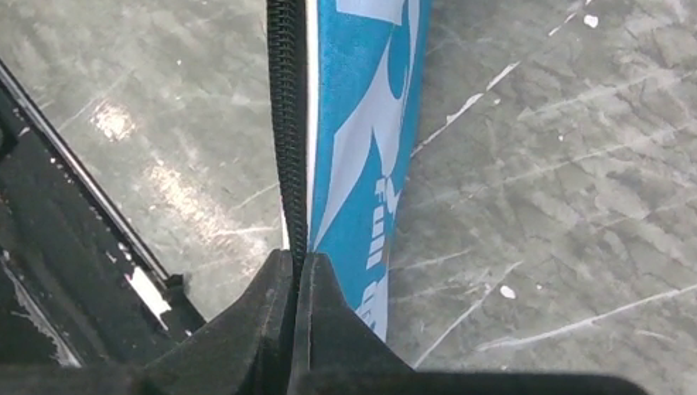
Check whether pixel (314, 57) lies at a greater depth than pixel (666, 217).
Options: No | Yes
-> No
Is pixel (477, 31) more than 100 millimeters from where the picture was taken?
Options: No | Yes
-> Yes
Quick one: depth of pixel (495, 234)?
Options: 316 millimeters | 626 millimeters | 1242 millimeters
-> 316 millimeters
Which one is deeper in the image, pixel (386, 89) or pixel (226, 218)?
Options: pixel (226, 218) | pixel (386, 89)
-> pixel (226, 218)
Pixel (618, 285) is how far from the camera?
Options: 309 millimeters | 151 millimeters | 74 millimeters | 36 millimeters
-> 309 millimeters
